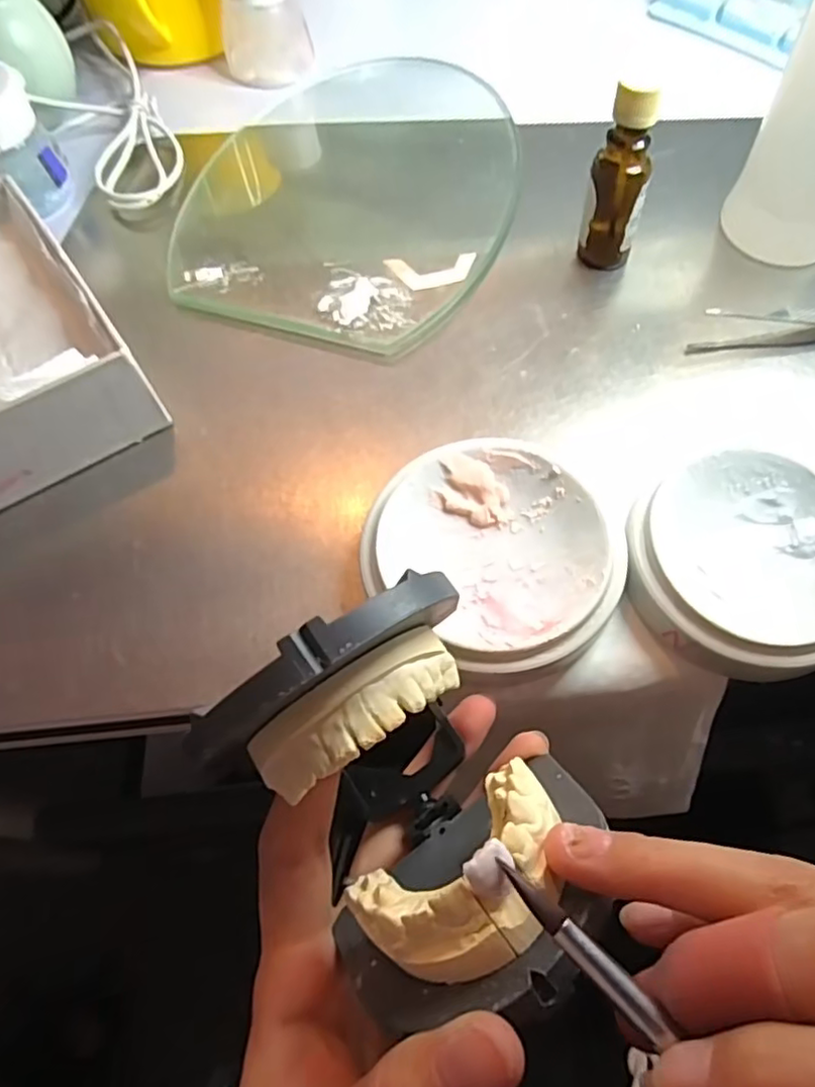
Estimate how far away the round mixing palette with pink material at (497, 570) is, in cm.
23.0
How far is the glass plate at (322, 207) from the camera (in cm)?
33.3
